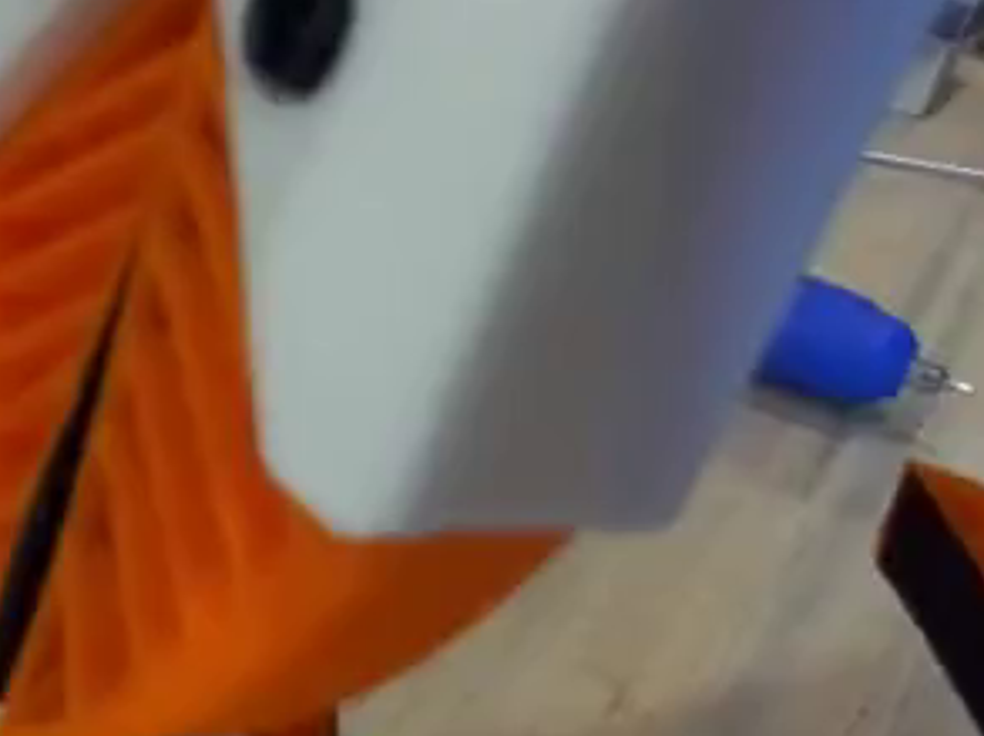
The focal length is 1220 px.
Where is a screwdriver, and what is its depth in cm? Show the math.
Location: (844, 354)
Edge pixels: (856, 403), (890, 312)
Size in pixels = √((890 − 856)² + (403 − 312)²) = 97 px
True size ≈ 3.8 cm
Distance from the camera = focal length × true size ÷ size in pixels = 1220 × 3.8 ÷ 97 = 47.8 cm
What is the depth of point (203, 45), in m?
0.116
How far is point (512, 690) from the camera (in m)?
0.374
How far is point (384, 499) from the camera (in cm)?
9.0
